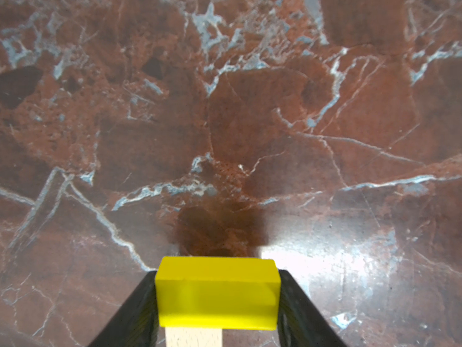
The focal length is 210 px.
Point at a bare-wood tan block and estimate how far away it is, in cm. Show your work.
Location: (194, 339)
Opposite edges: (165, 339), (222, 339)
Span in the image = 222 - 165 = 57 px
Real span ≈ 2.9 cm
Depth = focal length * real span / span in the image = 210 * 2.9 / 57 = 10.7 cm
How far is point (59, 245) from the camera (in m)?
0.116
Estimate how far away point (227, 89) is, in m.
0.096
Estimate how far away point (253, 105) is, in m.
0.097
